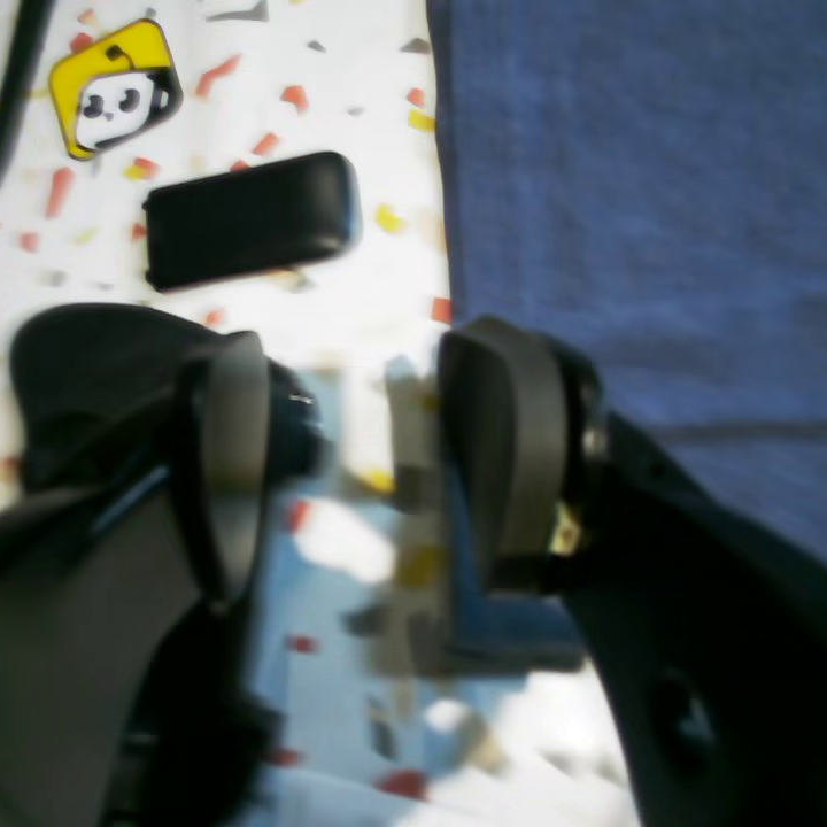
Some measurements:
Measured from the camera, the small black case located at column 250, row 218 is 8.1 inches away.
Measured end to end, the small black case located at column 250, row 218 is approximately 3.0 inches.
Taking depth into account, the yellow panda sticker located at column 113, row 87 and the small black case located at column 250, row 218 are 3.6 inches apart.
